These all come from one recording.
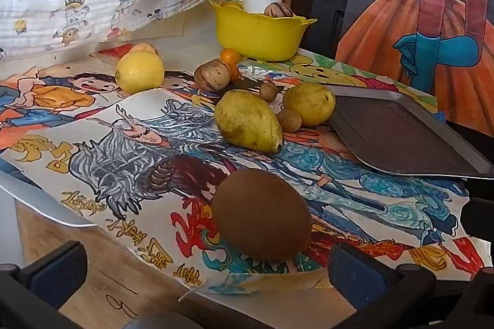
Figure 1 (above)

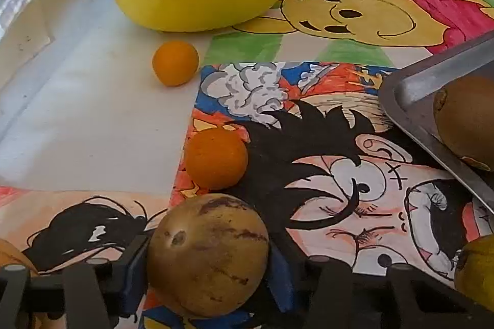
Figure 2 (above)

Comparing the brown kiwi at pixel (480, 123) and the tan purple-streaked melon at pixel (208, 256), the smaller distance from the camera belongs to the tan purple-streaked melon.
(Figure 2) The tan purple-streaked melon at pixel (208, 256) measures 42 millimeters across.
